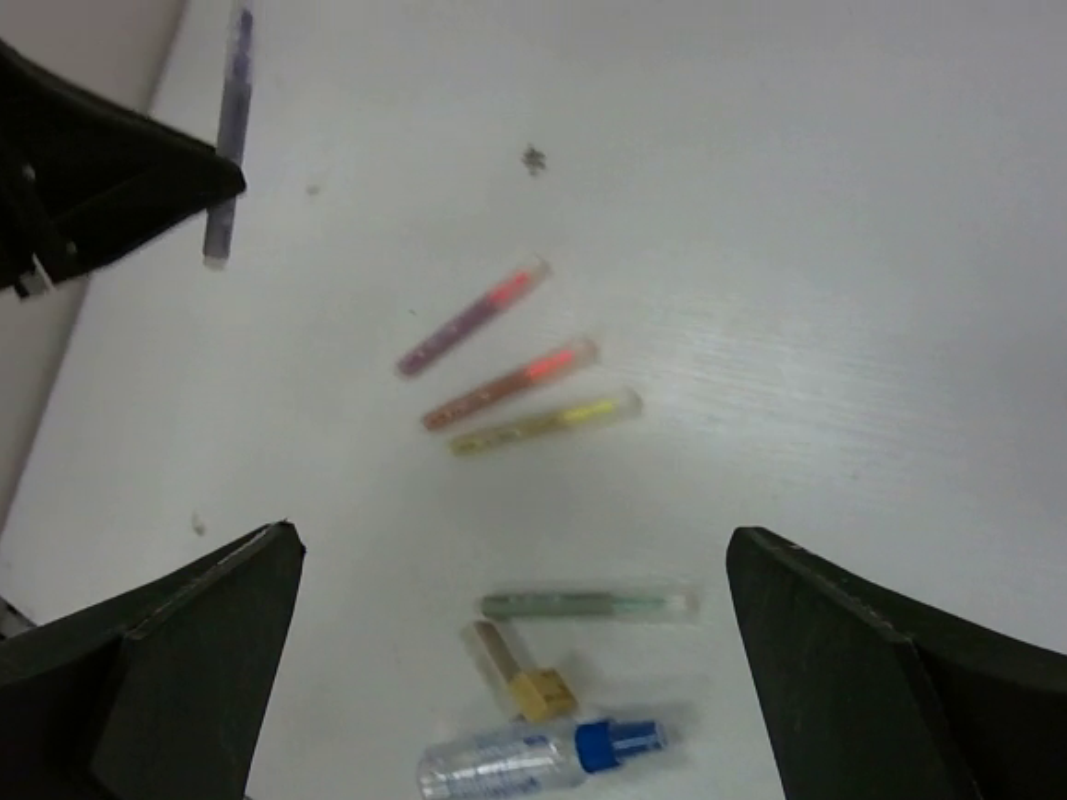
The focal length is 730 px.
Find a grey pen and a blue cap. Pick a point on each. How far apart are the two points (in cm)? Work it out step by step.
Grey pen: at (240, 59), depth ≈ 28.5 cm
Blue cap: at (603, 741), depth ≈ 32.5 cm
Offset across the image ≈ 32.3 cm
Depth offset = 32.5 − 28.5 = 4.0 cm
Distance = √(offset across the image² + depth offset²) = √(32.3² + 4.0²) = 32.5 cm
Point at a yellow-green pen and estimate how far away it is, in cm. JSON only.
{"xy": [623, 404], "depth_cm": 38.3}
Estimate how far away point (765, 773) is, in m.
0.309
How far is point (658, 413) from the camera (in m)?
0.371
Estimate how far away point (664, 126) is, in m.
0.407
